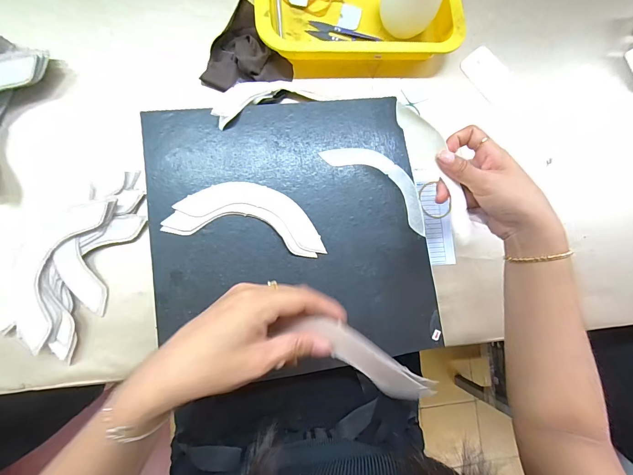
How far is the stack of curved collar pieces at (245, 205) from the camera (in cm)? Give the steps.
Opposite edges: (160, 224), (327, 253)
Real size ≈ 18.7 cm
Size in the image = sqrt((327 - 160)^2 + (253 - 224)^2) = 169 px
Focal length ≈ 330 px
Distance = focal length * real size / size in the image = 330 * 18.7 / 169 = 36.5 cm
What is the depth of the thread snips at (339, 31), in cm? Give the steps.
Opposite edges: (309, 23), (380, 41)
Real size ≈ 9.6 cm
Size in the image = sqrt((380 - 309)^2 + (41 - 23)^2) = 73 px
Distance = focal length * real size / size in the image = 330 * 9.6 / 73 = 43.4 cm
